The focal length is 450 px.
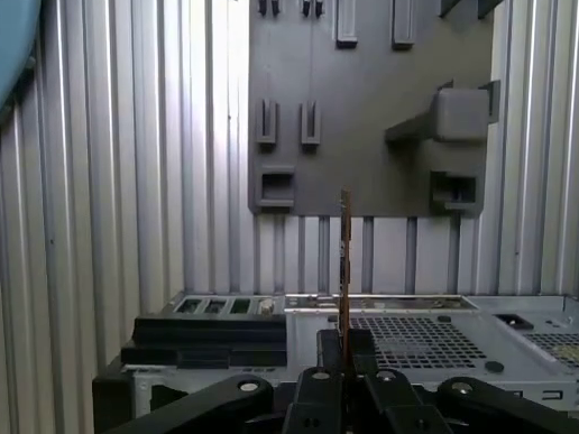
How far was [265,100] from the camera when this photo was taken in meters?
0.37

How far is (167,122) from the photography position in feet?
1.25

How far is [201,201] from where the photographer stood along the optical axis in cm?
38.7

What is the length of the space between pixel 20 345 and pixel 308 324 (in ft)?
0.88

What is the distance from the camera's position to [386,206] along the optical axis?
0.38 meters

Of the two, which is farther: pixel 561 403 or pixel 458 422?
pixel 561 403

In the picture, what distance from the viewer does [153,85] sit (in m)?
0.38

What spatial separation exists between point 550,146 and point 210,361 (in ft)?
1.12

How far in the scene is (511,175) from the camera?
38.6 centimetres

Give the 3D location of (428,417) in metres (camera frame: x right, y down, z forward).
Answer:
(0.029, 0.043, 0.092)

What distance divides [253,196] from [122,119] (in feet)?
0.42

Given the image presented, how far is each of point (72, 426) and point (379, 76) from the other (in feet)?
1.36

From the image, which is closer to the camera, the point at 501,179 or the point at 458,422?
the point at 458,422

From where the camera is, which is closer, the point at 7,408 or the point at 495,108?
the point at 495,108

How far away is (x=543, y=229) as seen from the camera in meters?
0.39

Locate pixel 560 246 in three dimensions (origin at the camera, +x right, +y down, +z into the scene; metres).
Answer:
(0.248, 0.027, 0.392)

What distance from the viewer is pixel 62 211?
1.269 feet

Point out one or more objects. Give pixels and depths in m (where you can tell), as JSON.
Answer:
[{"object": "ram", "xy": [345, 249]}, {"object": "plate", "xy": [364, 121], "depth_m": 0.375}]
